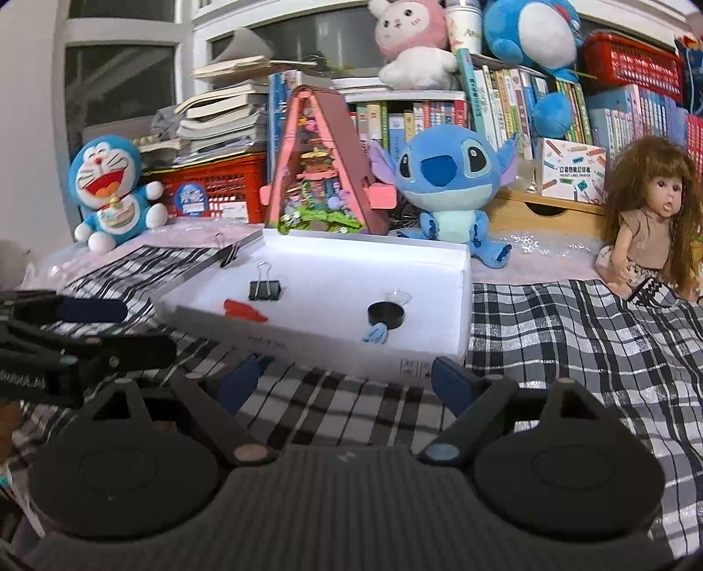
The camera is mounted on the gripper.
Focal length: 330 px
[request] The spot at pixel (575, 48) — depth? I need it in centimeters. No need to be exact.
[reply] 38 cm.
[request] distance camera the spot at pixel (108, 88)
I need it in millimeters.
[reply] 531 mm.
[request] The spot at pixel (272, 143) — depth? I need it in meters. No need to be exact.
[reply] 0.55 m.
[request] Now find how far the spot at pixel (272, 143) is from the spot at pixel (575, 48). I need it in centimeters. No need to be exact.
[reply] 61 cm.
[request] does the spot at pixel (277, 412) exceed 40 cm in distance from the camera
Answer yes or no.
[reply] No.
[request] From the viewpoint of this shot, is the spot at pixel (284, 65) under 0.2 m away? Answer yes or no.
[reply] No.
